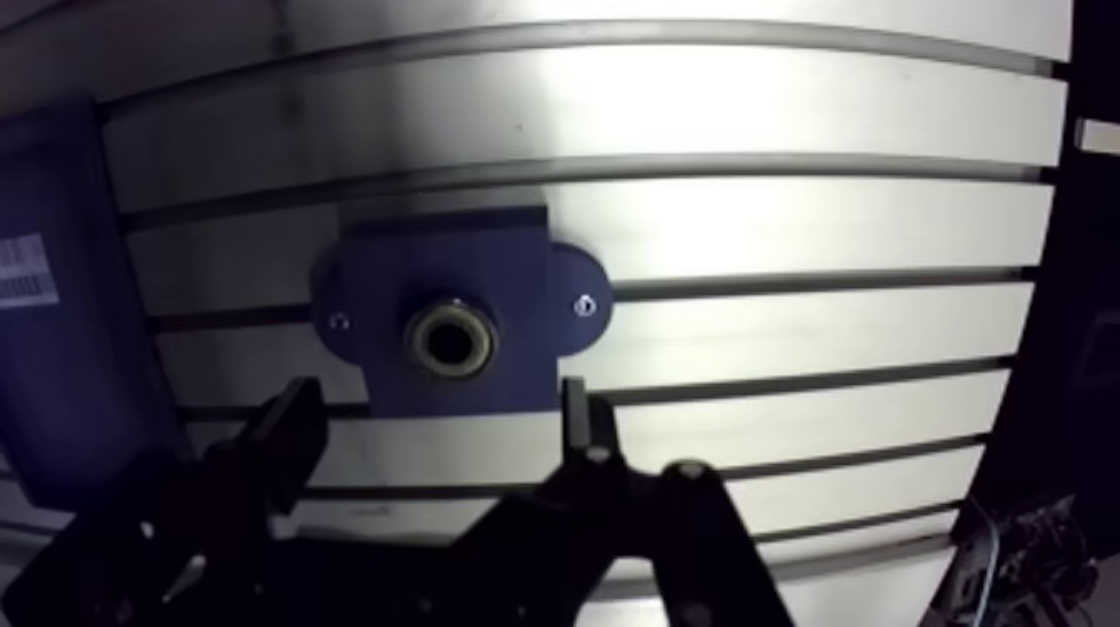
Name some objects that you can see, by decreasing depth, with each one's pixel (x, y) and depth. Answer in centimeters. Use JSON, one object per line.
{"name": "blue mounting block", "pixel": [84, 391], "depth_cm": 26.3}
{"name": "blue mounting block", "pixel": [459, 312], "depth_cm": 21.9}

